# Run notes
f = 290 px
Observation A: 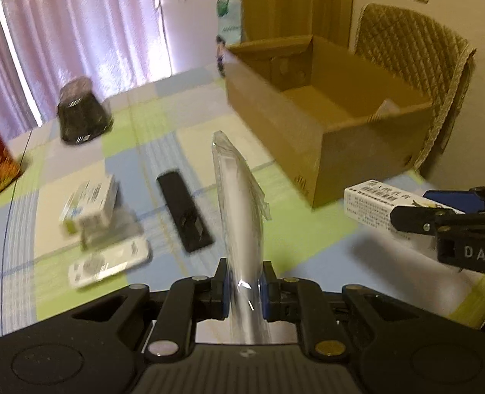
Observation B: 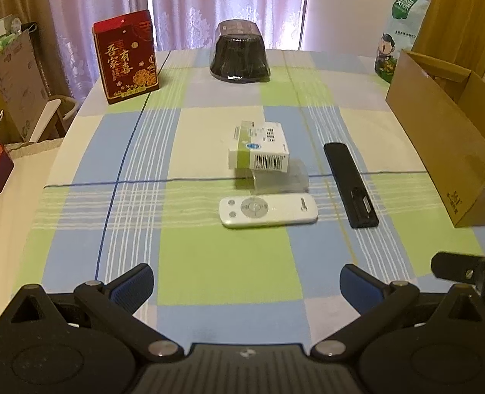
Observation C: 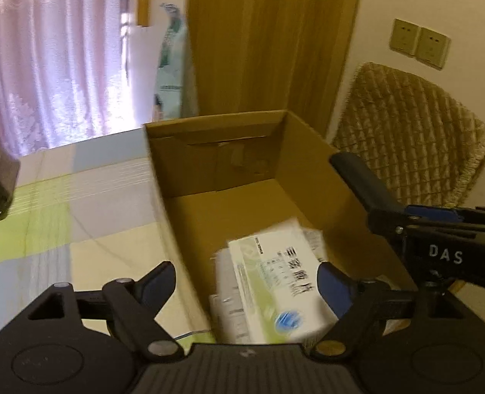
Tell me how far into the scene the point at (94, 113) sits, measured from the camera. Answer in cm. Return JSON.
{"result_cm": 124.8}
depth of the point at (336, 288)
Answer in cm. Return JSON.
{"result_cm": 11.5}
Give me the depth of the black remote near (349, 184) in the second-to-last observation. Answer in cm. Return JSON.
{"result_cm": 36.4}
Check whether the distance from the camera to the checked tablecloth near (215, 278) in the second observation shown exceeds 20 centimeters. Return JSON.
{"result": true}
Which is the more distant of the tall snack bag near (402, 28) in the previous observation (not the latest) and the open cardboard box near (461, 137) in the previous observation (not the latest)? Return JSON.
{"result": "tall snack bag"}
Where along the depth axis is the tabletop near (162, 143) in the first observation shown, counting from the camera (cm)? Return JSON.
{"result_cm": 50.2}
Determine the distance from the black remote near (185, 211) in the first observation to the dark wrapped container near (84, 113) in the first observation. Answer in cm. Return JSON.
{"result_cm": 33.7}
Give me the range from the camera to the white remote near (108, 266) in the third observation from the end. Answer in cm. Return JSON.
{"result_cm": 31.6}
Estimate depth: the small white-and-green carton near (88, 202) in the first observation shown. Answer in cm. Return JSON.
{"result_cm": 34.3}
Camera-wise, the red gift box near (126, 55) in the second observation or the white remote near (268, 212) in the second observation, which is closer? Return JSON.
{"result": "white remote"}
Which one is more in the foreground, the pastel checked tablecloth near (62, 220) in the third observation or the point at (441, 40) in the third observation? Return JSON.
{"result": "pastel checked tablecloth near (62, 220) in the third observation"}
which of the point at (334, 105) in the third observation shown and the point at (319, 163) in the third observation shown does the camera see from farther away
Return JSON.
{"result": "point at (334, 105) in the third observation shown"}
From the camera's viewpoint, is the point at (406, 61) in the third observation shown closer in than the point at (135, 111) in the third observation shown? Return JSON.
{"result": true}
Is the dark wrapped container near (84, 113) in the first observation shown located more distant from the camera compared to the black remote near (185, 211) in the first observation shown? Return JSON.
{"result": true}
